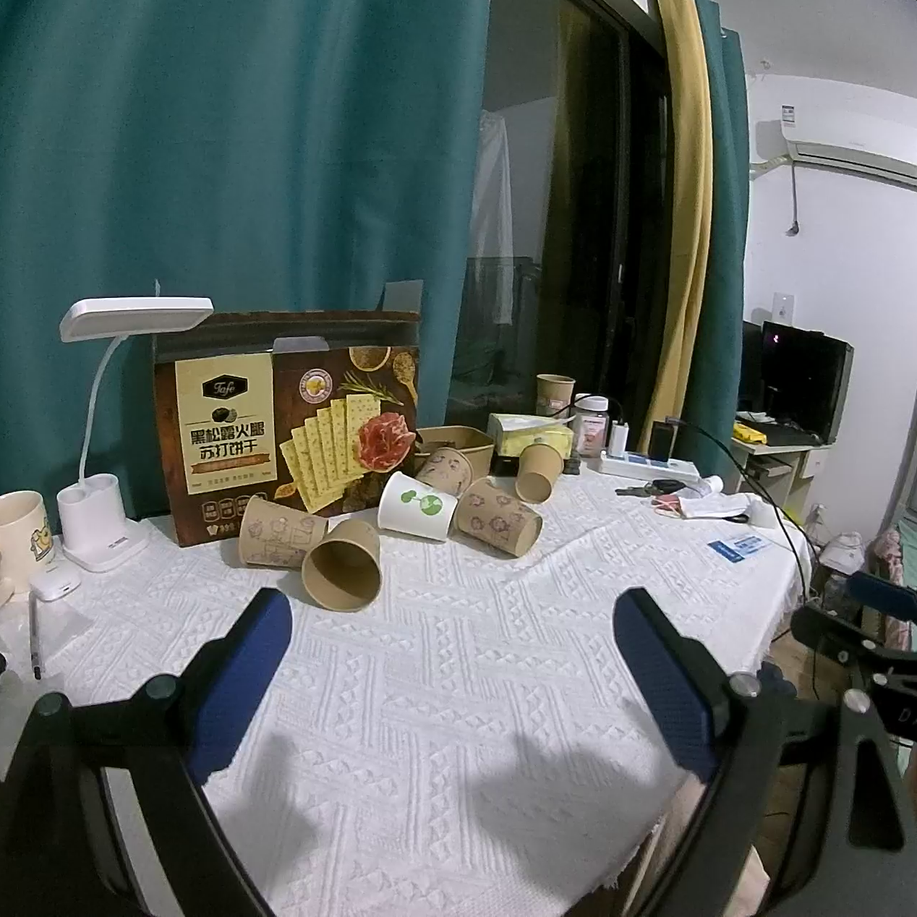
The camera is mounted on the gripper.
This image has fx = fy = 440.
Query: In a left-right mirrored copy of the photo, which side of the white paper cup near (x=413, y=507) is the white desk lamp on, right or left?
Result: right
Query: In the camera's view, should the gripper head left or right to get from the printed kraft cup near (x=493, y=517) to the white desk lamp?
Result: left
Query: Which vertical rule-of-thirds line is the cracker box near (x=288, y=409) nearer to: left or right?
Result: left
